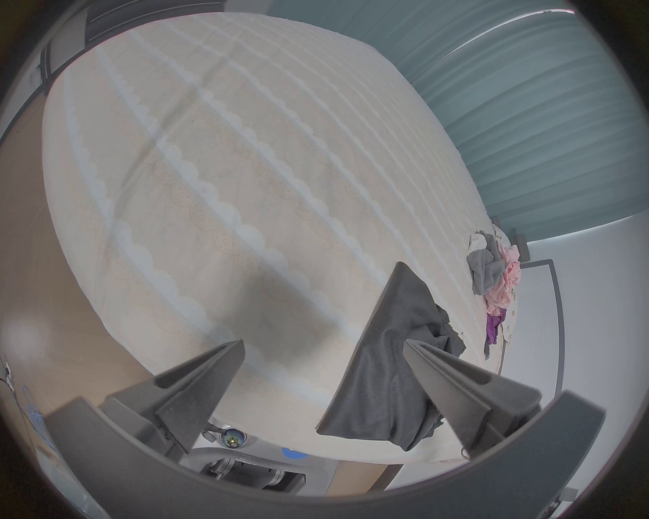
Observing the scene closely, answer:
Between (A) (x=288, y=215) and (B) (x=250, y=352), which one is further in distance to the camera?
(A) (x=288, y=215)

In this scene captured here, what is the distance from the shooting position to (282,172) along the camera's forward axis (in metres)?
0.171

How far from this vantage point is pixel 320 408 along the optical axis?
148 mm

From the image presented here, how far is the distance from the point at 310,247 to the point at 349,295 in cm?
6.7

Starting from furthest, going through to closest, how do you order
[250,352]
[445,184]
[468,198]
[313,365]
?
[468,198], [445,184], [313,365], [250,352]

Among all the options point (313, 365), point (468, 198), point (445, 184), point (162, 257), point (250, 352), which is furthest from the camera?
point (468, 198)

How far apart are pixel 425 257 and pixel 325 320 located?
0.747ft

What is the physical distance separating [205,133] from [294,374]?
0.250m

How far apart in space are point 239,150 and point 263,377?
0.216 metres

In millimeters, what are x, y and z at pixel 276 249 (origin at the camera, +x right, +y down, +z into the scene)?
(-43, -10, 155)

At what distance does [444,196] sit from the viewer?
41.5 cm

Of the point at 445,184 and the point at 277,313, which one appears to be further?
the point at 445,184

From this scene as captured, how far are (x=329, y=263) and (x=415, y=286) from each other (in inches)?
5.15

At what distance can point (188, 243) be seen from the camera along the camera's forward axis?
0.116 meters

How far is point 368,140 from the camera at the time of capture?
0.869 feet

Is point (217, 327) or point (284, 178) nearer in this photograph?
point (217, 327)

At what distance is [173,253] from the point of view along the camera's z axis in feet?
0.357

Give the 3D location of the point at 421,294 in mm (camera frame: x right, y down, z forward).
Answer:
(136, 48, 223)

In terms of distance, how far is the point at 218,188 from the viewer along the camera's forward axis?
0.441ft

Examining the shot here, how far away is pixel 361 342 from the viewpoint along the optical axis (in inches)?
7.15

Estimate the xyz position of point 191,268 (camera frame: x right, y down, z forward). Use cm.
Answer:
(-10.1, 0.6, 11.5)

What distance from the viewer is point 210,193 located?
0.130 m

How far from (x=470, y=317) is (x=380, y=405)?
42.2 centimetres
